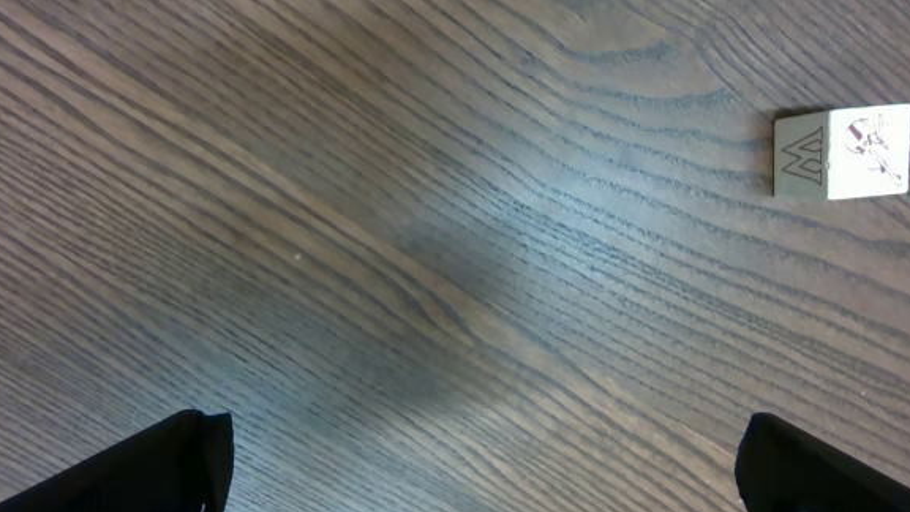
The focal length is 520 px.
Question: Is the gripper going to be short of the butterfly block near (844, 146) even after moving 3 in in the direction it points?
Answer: yes

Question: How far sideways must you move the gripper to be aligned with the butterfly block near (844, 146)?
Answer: Just about 131 mm right.

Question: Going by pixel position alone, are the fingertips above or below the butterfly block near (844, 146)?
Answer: The fingertips appear below the butterfly block near (844, 146) in the photo.

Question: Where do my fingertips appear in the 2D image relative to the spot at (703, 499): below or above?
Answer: In the 2D image, the fingertips are above the spot at (703, 499).

